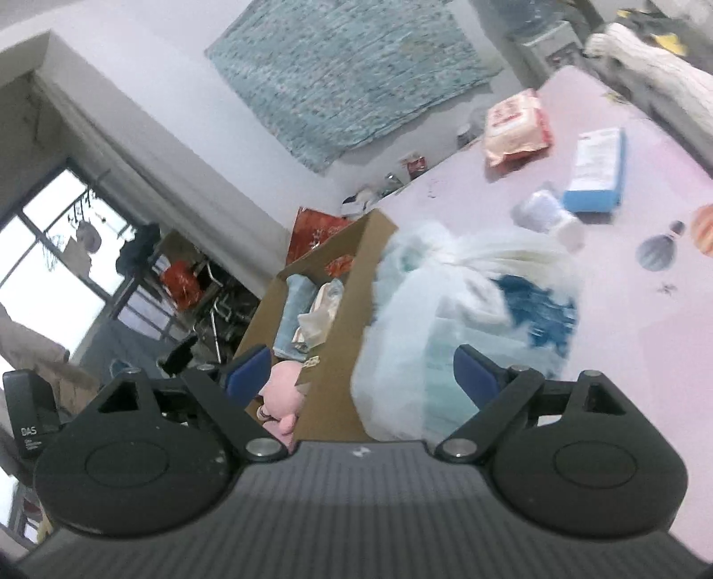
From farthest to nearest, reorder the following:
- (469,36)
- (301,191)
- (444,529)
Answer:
(301,191) → (469,36) → (444,529)

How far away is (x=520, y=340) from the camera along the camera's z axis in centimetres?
20.8

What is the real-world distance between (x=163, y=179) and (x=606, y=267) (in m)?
1.753

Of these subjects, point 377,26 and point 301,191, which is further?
point 301,191

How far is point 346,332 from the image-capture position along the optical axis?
0.345 metres

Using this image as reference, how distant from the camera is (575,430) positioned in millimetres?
52

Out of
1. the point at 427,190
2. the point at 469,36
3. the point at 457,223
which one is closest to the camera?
the point at 457,223

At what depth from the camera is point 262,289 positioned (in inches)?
69.45

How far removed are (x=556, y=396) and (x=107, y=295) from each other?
284.9cm

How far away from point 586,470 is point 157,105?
6.106 feet

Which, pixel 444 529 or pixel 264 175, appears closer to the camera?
pixel 444 529

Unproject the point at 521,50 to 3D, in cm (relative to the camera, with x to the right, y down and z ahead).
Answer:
(75.8, -105.8, 119.7)

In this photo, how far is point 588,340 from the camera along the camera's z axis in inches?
9.18

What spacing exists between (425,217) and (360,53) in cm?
132.9

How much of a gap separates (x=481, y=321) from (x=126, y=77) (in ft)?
6.296

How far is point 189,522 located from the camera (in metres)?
0.033

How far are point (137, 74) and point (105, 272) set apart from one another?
5.071 ft

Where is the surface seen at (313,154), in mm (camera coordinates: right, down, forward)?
(-289, -712, 1917)

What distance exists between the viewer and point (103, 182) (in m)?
2.086

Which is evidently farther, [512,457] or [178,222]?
[178,222]

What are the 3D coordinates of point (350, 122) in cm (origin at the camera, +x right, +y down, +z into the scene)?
(-6.1, -83.0, 171.4)

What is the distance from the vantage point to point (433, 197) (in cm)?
61.7

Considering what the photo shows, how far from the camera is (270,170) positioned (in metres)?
1.726
